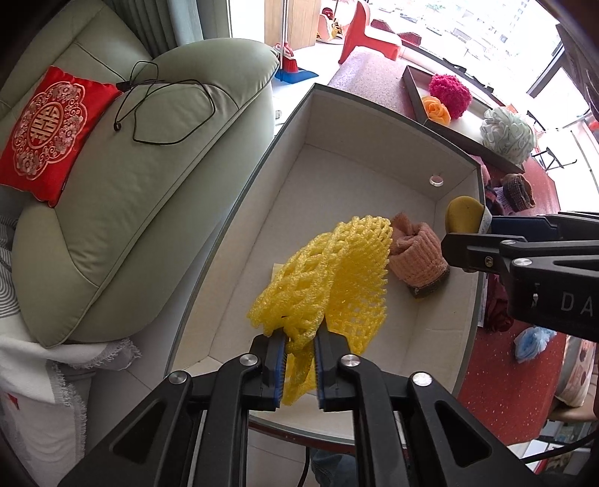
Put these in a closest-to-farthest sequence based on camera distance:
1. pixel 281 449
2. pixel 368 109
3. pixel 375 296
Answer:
pixel 375 296
pixel 368 109
pixel 281 449

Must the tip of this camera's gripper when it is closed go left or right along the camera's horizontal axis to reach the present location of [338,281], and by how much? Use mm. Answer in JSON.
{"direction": "right", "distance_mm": 22}

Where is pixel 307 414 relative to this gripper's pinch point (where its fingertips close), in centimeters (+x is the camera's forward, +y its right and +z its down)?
(1.3, 0.4, 8.4)

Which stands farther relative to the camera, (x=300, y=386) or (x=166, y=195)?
(x=166, y=195)

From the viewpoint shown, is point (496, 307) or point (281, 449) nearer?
point (496, 307)

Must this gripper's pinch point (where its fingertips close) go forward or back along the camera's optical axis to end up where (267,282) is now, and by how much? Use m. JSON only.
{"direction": "forward", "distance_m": 0.092}

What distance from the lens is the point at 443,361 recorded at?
153 mm

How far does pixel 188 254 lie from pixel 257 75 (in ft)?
1.648

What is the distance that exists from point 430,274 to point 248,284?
177 mm

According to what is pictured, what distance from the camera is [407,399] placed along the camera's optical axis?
61 millimetres

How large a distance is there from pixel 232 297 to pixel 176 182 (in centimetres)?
35.0

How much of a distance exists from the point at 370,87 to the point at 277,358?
452 mm

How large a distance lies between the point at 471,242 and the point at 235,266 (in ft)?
0.560

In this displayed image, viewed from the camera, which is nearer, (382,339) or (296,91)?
(382,339)

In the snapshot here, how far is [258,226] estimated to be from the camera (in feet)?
0.720

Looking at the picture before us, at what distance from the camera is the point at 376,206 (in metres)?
0.257

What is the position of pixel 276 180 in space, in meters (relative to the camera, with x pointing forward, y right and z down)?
(0.212, -0.024, -0.073)

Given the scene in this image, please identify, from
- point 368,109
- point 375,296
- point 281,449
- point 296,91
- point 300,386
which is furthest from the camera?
point 296,91

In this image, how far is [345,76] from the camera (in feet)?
1.101

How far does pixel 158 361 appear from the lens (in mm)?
632

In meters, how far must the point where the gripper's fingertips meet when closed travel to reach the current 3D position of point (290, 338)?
0.039

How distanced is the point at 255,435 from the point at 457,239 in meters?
0.850

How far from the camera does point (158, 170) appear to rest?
1.238 ft

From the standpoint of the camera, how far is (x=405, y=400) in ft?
0.202

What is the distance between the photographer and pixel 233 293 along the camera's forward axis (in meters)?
0.216

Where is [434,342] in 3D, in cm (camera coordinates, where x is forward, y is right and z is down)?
(17.8, 12.3, 8.1)

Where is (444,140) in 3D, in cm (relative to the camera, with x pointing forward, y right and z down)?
(18.0, 14.5, -11.8)
